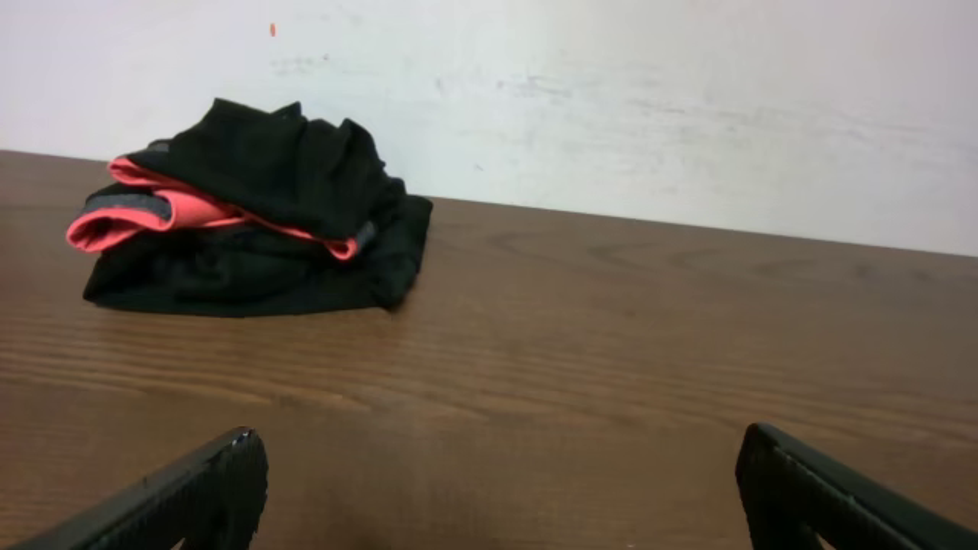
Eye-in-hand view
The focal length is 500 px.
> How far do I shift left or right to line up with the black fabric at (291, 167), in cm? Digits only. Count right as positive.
-15.1
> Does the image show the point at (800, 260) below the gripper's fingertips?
no
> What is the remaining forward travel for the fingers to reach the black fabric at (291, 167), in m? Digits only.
0.297
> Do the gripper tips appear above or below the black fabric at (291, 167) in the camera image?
below
